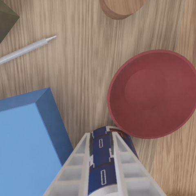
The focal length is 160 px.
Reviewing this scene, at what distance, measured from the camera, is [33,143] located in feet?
0.59

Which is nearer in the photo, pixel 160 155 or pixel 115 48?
pixel 115 48

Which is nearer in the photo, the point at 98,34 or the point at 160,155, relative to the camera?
the point at 98,34

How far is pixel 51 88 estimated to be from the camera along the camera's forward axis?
0.22 meters

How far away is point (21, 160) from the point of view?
0.19 m

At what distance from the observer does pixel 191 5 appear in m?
0.19

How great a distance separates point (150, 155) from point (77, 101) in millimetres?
146

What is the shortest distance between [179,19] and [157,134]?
0.14 meters

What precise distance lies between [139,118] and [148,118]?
1.3cm

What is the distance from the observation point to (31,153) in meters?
0.18

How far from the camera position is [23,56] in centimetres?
20.6

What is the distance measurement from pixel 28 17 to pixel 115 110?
148 mm

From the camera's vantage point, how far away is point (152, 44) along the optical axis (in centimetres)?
20.4

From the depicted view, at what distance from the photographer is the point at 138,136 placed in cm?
20.8

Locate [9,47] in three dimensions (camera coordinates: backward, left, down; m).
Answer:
(-0.202, 0.106, -0.061)

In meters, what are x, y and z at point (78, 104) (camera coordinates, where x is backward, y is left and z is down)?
(-0.229, 0.027, 0.009)
